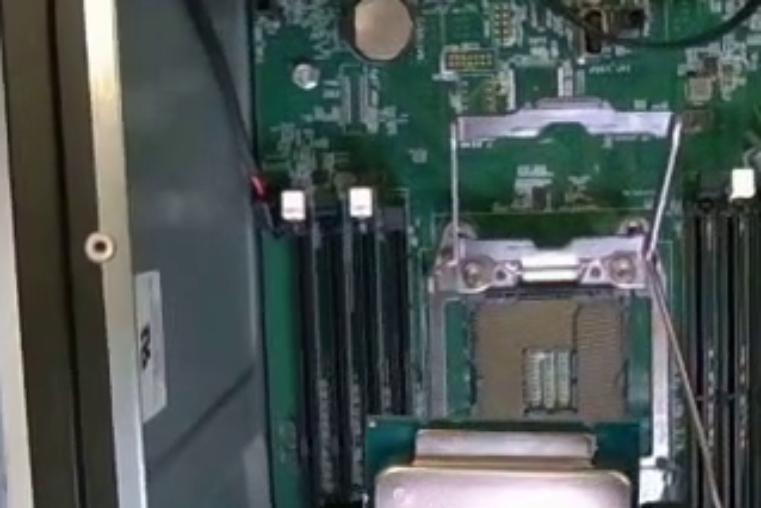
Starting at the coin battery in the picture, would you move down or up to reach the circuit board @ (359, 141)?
down
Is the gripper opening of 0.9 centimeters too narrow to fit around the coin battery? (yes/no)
Yes
